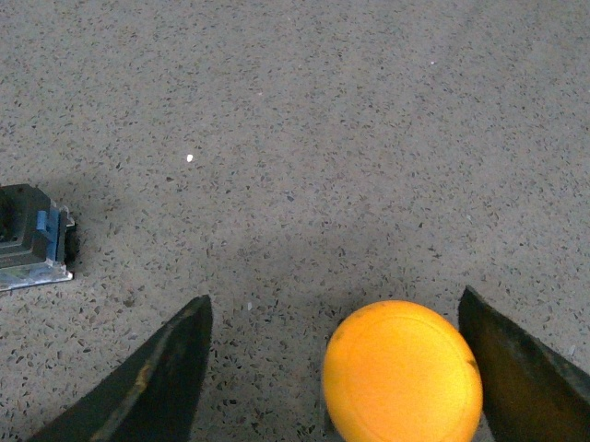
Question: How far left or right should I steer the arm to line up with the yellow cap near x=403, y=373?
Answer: right 15 mm

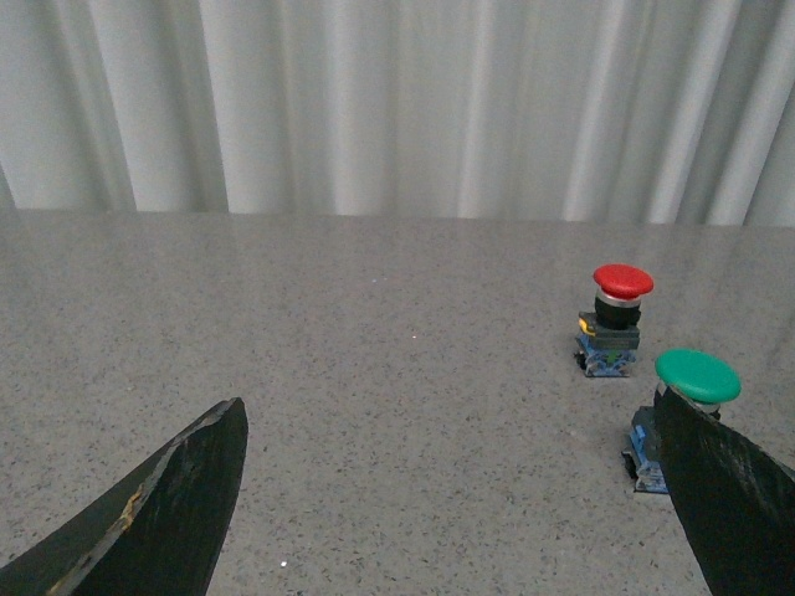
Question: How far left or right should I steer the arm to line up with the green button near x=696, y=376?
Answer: right 138 mm

